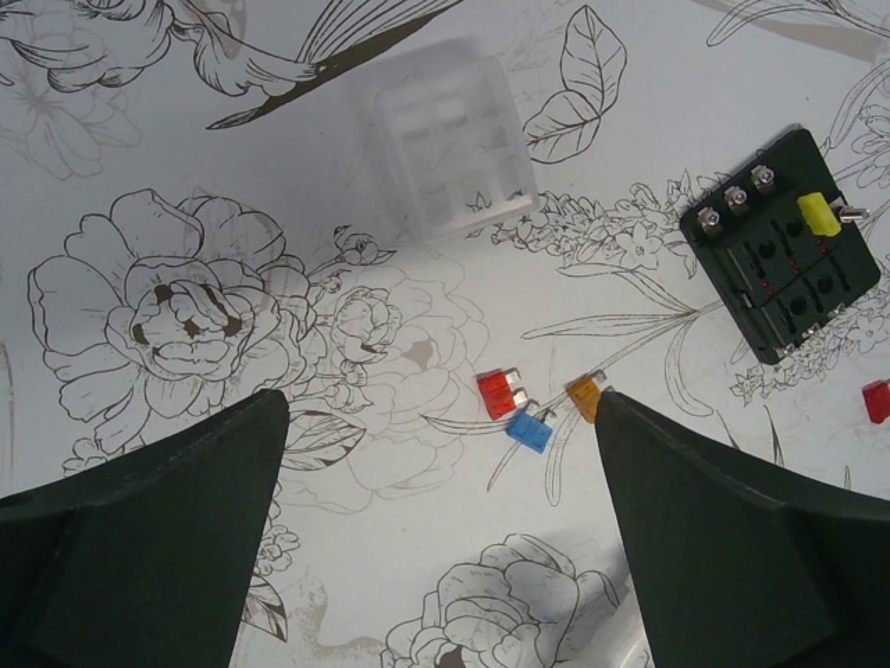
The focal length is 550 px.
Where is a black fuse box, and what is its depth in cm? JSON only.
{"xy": [786, 265], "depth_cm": 23.0}
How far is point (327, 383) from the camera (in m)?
0.229
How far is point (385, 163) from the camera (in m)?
0.217
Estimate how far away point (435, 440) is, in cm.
24.1
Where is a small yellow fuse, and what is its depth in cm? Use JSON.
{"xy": [586, 393], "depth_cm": 24.5}
